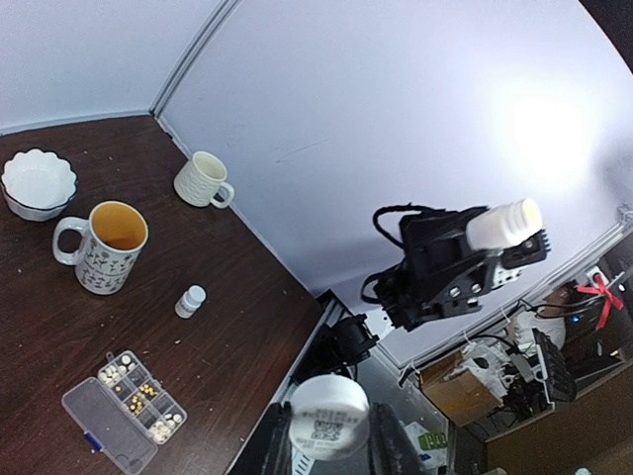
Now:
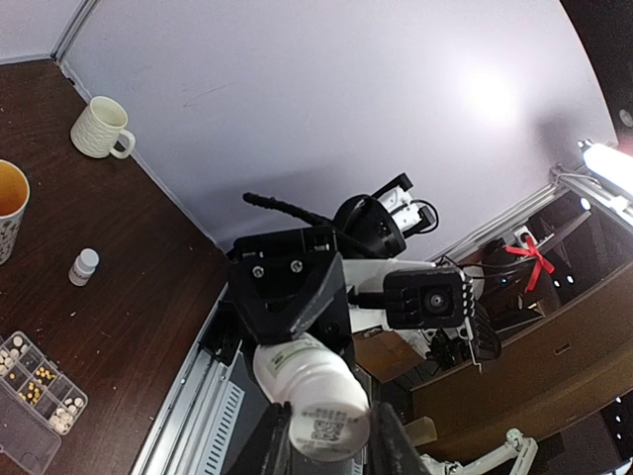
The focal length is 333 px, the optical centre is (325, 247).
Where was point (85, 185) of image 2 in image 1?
[189, 230]
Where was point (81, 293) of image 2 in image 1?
[186, 324]
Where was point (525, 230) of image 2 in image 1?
[597, 270]
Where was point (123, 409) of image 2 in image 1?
[217, 428]
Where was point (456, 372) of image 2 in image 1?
[532, 423]
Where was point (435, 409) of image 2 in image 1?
[509, 460]
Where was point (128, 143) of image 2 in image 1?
[227, 195]
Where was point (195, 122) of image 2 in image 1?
[288, 177]
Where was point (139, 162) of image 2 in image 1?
[237, 212]
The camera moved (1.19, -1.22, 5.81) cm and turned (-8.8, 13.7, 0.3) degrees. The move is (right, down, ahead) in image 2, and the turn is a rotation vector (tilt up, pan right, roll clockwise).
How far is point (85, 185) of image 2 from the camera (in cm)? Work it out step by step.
Match in image 1: (189, 230)
Lens distortion: too large to triangulate
Depth ≈ 49.2 cm
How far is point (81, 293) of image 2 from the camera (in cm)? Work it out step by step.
Match in image 1: (186, 324)
Lens distortion: too large to triangulate
Depth ≈ 39.8 cm
